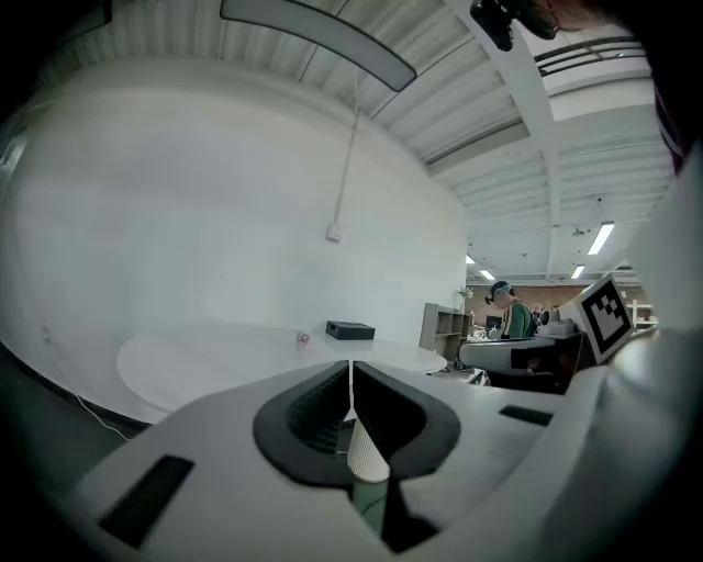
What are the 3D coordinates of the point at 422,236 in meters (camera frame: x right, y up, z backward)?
(0.669, 0.426, -1.469)

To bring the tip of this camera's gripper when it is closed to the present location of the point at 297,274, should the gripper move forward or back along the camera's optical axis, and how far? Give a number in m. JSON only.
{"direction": "forward", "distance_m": 0.754}

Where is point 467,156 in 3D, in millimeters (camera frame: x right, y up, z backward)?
(1186, 1286, -1250)

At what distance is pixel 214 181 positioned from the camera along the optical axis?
24.41 inches

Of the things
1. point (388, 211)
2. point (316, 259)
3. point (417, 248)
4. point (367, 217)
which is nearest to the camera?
point (316, 259)

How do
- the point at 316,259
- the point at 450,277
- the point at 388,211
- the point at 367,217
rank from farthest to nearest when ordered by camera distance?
the point at 450,277 → the point at 388,211 → the point at 367,217 → the point at 316,259

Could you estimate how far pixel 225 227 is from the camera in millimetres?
670

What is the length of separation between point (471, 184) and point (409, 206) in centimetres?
136.3

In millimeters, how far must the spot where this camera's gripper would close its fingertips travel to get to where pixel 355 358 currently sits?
541

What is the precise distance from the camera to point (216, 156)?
60.7 cm

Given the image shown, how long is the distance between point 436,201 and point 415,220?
1.897 feet

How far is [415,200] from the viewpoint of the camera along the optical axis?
1.444m

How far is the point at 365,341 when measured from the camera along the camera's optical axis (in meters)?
0.867

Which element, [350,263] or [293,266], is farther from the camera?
[350,263]

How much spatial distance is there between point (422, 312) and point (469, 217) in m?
2.369

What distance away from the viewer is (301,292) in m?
0.877

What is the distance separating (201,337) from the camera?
1.481ft

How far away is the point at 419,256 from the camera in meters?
1.433

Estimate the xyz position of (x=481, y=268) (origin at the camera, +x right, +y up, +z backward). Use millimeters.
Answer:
(3848, 389, -4166)

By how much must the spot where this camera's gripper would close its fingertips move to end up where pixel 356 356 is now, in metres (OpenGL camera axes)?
(0.011, -0.241, -0.508)

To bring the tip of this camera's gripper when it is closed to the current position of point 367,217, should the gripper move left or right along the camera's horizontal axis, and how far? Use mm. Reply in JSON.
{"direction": "right", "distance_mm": 103}

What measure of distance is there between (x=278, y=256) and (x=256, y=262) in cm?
11.6

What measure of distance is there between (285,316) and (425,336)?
1228 mm

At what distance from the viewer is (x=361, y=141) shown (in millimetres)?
1111

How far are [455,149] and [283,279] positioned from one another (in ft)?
6.985

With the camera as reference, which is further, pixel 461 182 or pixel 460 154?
pixel 461 182

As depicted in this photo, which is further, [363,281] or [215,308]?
[363,281]
